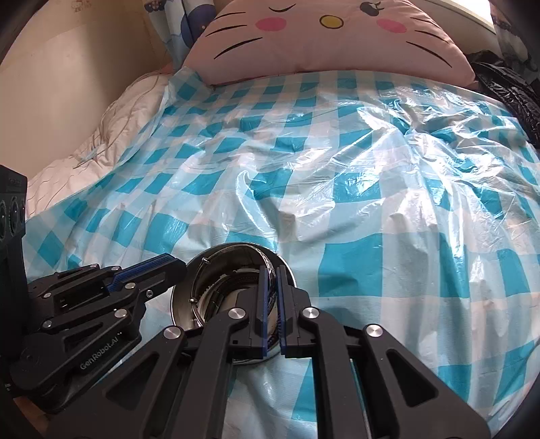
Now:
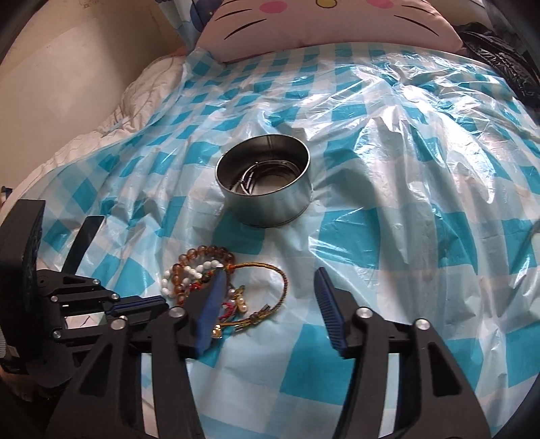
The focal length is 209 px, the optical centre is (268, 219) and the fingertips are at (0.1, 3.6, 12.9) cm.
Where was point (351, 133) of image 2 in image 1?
[359, 238]
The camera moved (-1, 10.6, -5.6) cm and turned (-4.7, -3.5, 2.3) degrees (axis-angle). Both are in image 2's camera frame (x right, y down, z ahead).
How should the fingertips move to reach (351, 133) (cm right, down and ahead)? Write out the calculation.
Same point in image 1: (359, 238)
Lens distortion: too large to triangulate
Depth by eye ~ 22.7 cm
Right of the camera ~ 10.3 cm
Down from the camera ~ -10.6 cm
From the fingertips = (right, down, depth) - fingertips = (10.3, -10.6, 22.7) - (0.1, 3.6, 12.9) = (10.2, -14.2, 9.8) cm
Between the fingers? no
